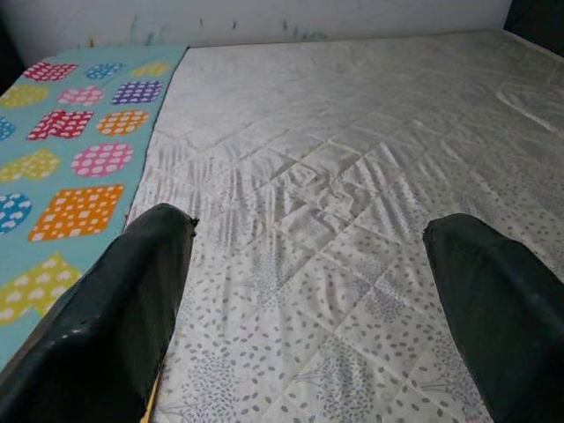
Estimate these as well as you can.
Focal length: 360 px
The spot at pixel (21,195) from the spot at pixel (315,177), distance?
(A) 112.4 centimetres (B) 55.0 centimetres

B

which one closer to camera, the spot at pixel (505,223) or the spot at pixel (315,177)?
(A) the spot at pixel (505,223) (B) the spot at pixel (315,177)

A

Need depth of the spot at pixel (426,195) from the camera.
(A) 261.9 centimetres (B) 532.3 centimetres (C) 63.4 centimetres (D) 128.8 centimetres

C

